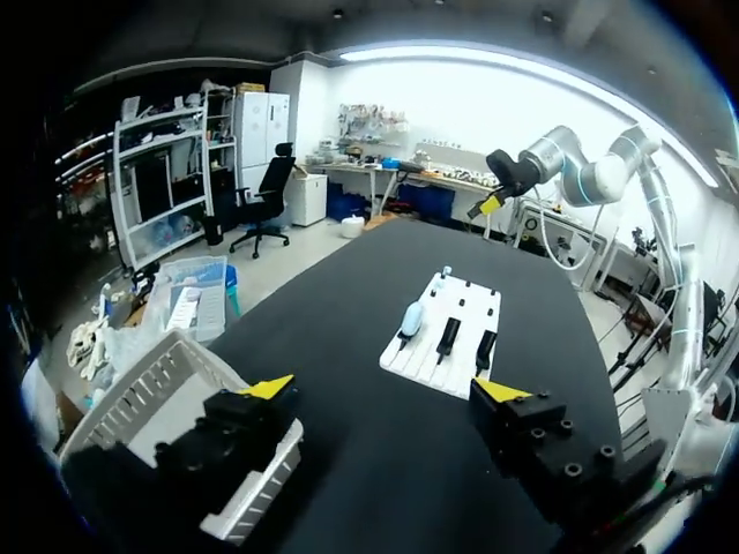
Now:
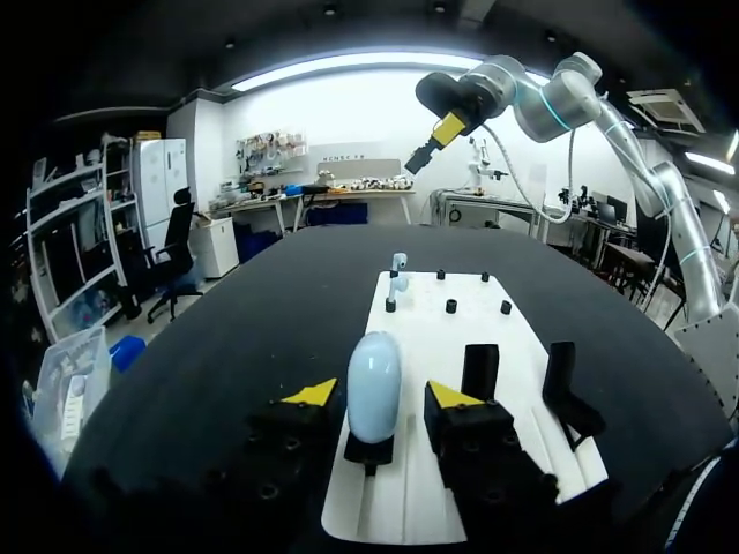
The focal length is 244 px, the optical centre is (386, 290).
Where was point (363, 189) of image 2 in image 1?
[453, 178]
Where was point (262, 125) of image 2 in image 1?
[367, 94]
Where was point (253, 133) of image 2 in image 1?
[358, 101]
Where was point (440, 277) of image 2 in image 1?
[467, 285]
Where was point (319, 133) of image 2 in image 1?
[421, 116]
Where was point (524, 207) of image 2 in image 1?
[594, 235]
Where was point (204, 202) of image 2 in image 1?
[302, 155]
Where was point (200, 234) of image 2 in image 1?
[294, 185]
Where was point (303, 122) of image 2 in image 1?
[406, 101]
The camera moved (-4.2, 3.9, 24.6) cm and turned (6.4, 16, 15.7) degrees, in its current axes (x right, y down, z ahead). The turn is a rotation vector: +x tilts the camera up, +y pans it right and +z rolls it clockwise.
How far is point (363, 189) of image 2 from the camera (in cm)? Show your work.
Same point in image 1: (453, 178)
Lens distortion: too large to triangulate
Depth ≈ 252.1 cm
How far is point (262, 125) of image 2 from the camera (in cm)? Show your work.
Same point in image 1: (367, 94)
Lens distortion: too large to triangulate
Depth ≈ 250.6 cm
